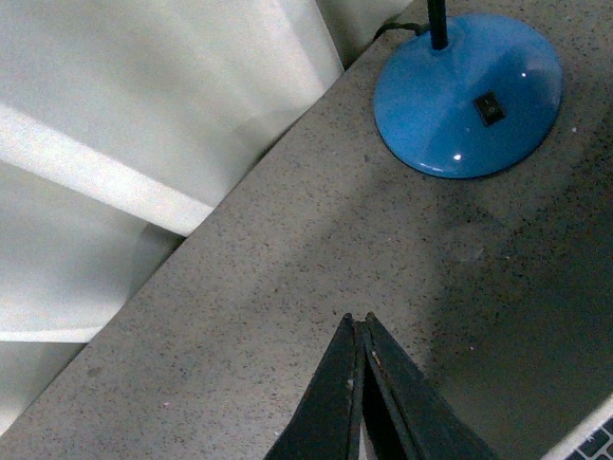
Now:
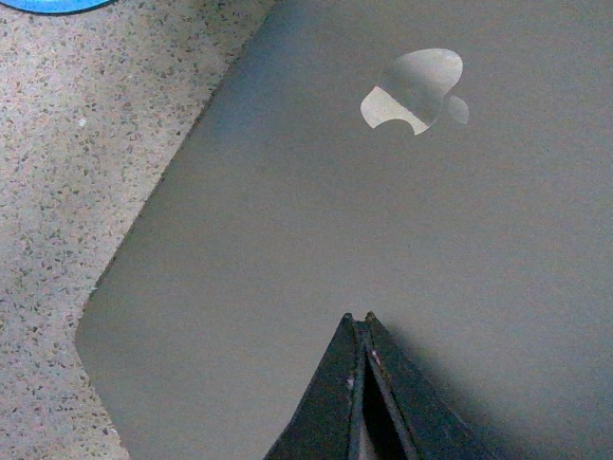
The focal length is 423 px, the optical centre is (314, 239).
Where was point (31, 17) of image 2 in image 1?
[424, 176]
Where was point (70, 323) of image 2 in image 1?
hidden
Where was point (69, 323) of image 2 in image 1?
hidden
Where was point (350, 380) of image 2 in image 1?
on the gripper
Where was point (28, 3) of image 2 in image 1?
[429, 171]
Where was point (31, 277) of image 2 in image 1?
hidden
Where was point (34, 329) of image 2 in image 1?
hidden
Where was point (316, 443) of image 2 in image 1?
on the gripper
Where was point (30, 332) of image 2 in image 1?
hidden
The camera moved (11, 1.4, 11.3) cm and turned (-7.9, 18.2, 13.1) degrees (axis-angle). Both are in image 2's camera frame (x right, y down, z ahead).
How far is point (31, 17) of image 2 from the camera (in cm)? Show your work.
Match in image 1: (424, 176)
Lens distortion: small
Without the rotation = (424, 176) rotated by (7.9, -18.2, -13.1) degrees = (266, 109)
Parallax in x = 266 - 31 = 235 px
Pixels from centre = 266 - 314 = -48 px
Depth = (focal length · move right - pixels from centre · move ahead) / parallax = (423 · 11 - (-48) · 11.3) / 235 = (4653 - (-542.4)) / 235 = 5195.4 / 235 = 22.1 cm
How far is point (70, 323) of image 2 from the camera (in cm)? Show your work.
Match in image 1: hidden, so can't triangulate
Depth by eye ≈ 20.1 cm
